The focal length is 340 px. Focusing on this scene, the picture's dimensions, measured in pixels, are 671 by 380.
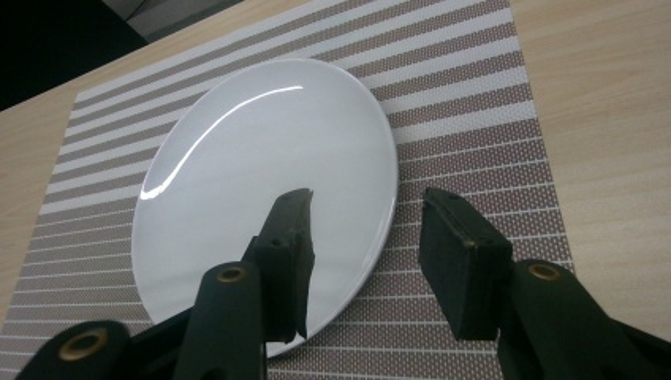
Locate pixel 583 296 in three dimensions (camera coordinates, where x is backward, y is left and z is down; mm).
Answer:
(-62, -45, 19)

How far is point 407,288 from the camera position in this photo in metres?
0.179

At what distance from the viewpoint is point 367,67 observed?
0.781 ft

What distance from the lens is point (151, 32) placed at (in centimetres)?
169.9

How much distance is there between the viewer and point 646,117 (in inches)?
6.31

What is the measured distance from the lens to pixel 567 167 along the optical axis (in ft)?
0.548

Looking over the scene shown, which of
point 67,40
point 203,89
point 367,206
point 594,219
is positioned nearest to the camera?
point 594,219

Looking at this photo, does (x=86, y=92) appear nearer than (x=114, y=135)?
No

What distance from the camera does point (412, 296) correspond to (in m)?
0.176

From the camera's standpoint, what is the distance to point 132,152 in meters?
0.318

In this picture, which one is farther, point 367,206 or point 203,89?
point 203,89

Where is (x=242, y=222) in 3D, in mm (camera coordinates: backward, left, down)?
(-232, 62, 21)

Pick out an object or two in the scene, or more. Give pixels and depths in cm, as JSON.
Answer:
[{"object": "plate", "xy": [261, 174], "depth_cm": 23.8}, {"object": "mat", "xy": [491, 143], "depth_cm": 18.6}]

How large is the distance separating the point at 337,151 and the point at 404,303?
0.099 m

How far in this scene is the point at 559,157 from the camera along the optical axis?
17.0 cm

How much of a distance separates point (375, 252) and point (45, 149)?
0.423m

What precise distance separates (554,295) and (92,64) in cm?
163.9

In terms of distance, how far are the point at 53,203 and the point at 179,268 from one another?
0.213m
